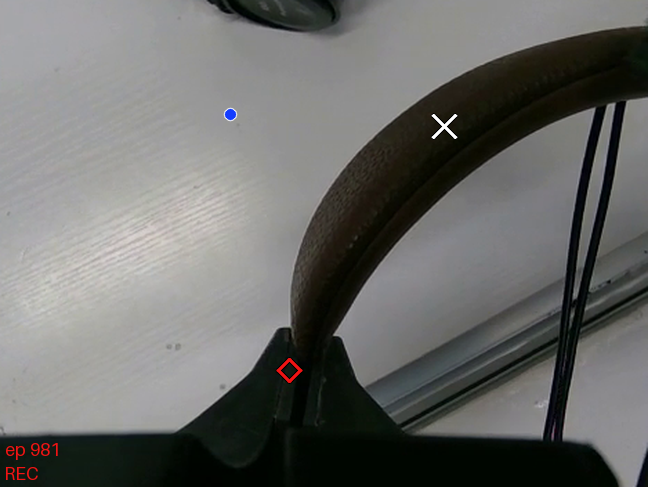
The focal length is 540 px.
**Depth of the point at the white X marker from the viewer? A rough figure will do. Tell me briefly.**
Close to 0.11 m.

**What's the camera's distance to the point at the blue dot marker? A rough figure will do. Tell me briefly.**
Estimated at 0.34 m.

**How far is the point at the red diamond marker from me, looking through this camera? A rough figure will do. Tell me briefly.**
It's 0.11 m away.

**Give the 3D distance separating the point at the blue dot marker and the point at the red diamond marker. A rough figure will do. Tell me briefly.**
About 0.26 m apart.

